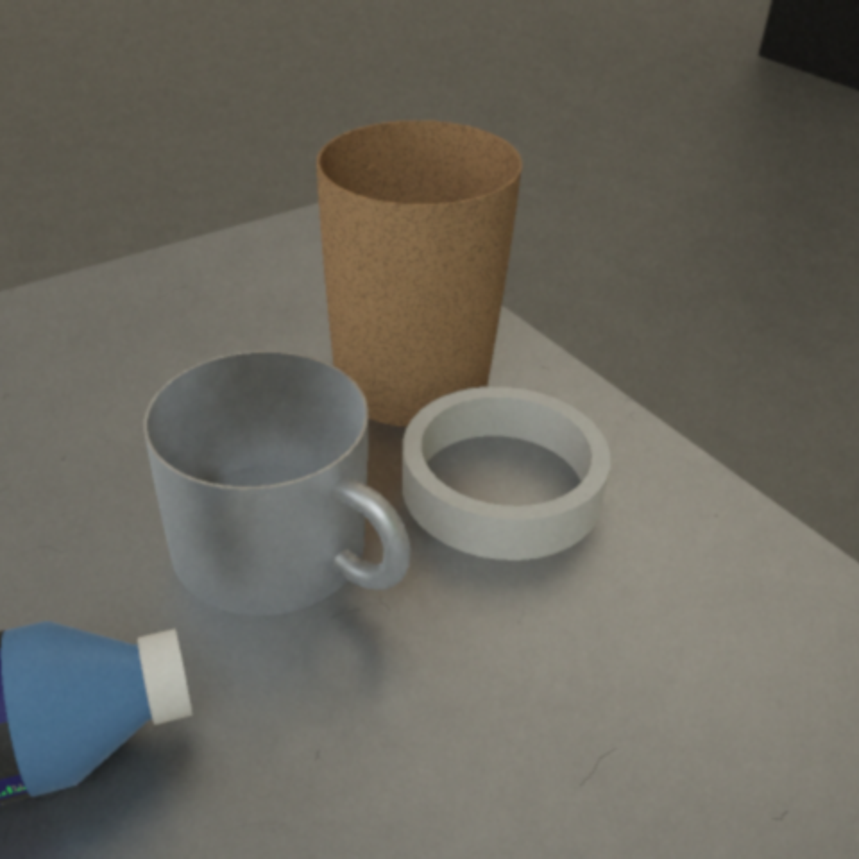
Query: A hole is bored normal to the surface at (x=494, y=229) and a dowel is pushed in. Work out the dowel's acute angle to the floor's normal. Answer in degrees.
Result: 88
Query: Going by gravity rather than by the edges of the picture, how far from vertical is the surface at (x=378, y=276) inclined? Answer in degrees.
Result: 2
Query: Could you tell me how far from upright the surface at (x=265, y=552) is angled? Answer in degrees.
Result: 1
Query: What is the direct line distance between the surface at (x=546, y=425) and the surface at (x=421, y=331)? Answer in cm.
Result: 7.7
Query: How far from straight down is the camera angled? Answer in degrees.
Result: 51
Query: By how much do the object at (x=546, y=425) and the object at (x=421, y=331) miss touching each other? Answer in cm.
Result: 0.6
